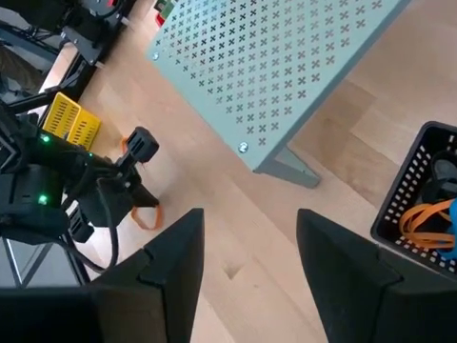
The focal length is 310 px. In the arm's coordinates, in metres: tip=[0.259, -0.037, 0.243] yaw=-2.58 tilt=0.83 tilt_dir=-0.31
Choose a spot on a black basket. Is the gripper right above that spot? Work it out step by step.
Black basket: pixel (455, 206)
Spot straight below the gripper: (380, 236)
Offset right in the image ≈ 0.065 m
Offset up in the image ≈ 0.022 m
Image right, in the arm's axes = (cos(yaw), sin(yaw)) = (cos(-2.58), sin(-2.58)) = (-0.846, -0.533)
Image up, in the arm's axes = (-sin(yaw), cos(yaw)) = (0.533, -0.846)
Move = offset right × image right + offset up × image up = 0.065 × (-0.846, -0.533) + 0.022 × (0.533, -0.846) = (-0.043, -0.053) m
Goal = tip + move = (0.259, -0.037) + (-0.043, -0.053) = (0.216, -0.090) m
Distance to move = √((-0.043)² + (-0.053)²) = 0.068 m
Lined up (within 0.02 m)? 0.068 ≥ 0.02, so no
